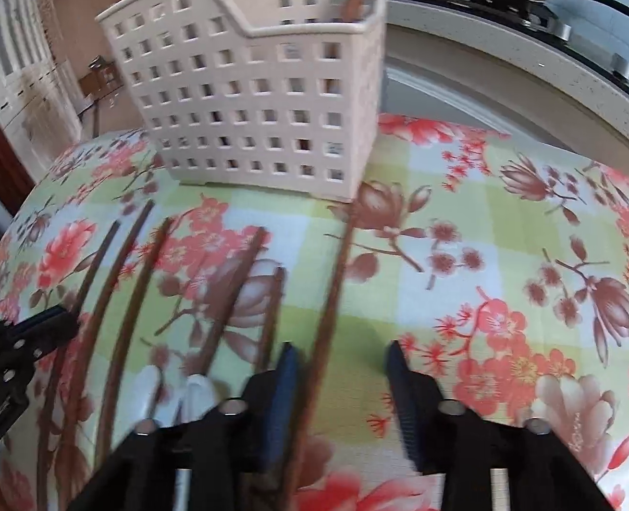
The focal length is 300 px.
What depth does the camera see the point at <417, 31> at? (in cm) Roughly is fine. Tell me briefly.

From the viewpoint of this photo, the point at <417, 31> is 31 cm away.

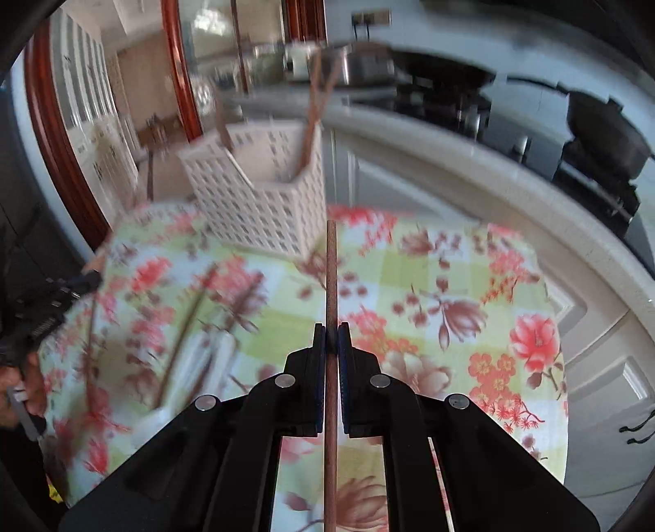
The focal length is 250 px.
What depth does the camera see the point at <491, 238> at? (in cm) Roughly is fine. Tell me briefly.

From the viewpoint of this photo, the point at <491, 238> is 32 cm away.

